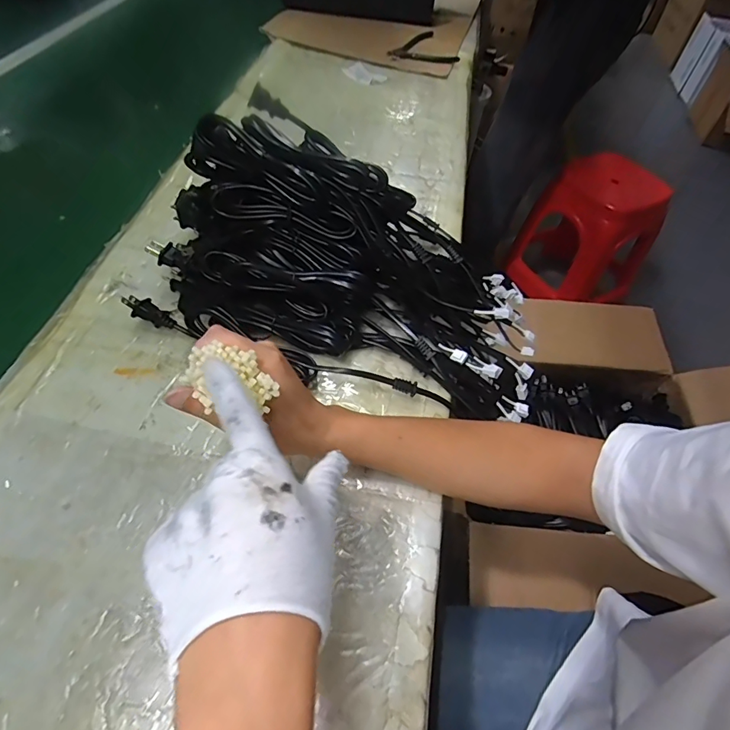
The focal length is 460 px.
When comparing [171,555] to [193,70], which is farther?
[193,70]

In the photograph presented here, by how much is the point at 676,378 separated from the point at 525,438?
0.63 metres

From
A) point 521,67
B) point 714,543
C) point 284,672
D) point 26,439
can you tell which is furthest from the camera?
point 521,67

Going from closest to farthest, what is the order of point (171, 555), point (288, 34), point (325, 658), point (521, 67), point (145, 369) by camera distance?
point (171, 555) < point (325, 658) < point (145, 369) < point (288, 34) < point (521, 67)

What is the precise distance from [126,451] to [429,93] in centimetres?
82.8

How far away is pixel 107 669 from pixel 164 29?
51.56 inches

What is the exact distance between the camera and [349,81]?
87.4cm

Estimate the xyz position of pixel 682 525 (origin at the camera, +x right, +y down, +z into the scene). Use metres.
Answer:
(0.203, 0.102, 0.294)

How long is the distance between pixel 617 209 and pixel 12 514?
141.9cm

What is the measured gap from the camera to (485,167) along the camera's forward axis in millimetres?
1118

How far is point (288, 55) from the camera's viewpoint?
0.91 meters

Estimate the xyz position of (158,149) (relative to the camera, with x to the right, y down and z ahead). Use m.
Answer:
(-0.537, -0.561, 1.196)

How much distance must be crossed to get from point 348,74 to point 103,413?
790mm

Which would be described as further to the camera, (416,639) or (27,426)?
(27,426)

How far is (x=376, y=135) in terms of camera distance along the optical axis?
76.6 cm

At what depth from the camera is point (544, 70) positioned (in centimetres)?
128.3

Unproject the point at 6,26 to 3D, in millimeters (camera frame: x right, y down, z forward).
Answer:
(-1393, -1313, 1782)

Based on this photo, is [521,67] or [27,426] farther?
[521,67]

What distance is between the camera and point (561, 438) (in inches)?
15.63

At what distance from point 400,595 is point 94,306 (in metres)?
0.42

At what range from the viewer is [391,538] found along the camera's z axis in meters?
0.37

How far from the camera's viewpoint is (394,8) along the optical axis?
3.625 feet

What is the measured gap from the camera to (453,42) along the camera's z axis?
102.2 centimetres
